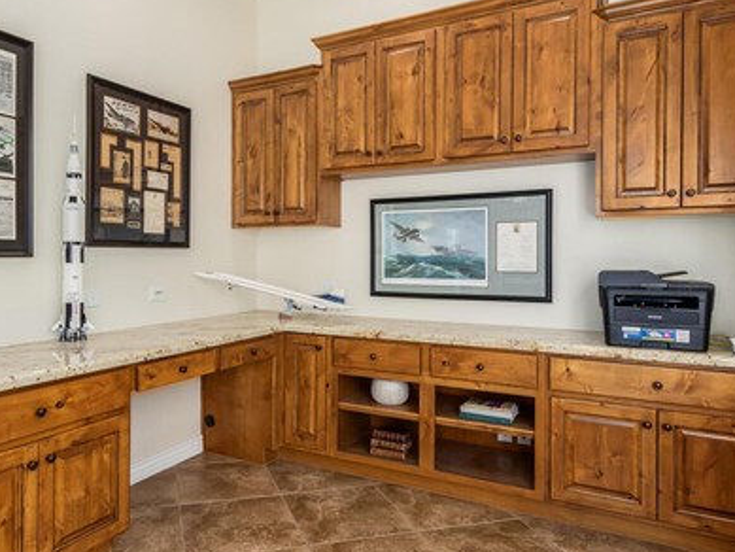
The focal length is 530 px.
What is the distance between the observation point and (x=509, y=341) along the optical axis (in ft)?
9.33

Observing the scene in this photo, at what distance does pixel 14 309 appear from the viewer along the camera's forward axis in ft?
7.44

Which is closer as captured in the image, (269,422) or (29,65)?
(29,65)

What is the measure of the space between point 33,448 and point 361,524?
62.2 inches

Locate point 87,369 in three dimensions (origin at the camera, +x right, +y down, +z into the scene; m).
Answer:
(-1.10, 0.37, 1.98)

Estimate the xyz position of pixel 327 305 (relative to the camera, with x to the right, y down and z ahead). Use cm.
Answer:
(-29, 19, 359)

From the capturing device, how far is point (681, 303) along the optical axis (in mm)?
2621

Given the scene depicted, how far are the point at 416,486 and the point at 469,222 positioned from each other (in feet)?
5.24

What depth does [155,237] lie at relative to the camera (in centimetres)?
305

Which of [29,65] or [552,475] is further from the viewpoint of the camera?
[552,475]

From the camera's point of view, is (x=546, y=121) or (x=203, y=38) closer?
(x=546, y=121)

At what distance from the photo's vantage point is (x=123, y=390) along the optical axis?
2166 millimetres

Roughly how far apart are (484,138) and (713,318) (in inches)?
57.7

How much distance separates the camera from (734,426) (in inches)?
99.4

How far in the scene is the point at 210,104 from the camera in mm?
3553

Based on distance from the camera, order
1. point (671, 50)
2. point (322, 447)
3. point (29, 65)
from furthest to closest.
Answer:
1. point (322, 447)
2. point (671, 50)
3. point (29, 65)

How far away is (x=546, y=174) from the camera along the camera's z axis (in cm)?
327

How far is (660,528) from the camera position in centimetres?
270

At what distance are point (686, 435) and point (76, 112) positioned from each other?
3250 mm

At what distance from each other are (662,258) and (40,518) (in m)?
3.15

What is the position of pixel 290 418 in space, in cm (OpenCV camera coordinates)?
(-50, 89, 333)

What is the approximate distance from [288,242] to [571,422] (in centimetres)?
220

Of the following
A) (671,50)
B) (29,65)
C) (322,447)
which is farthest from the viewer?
(322,447)
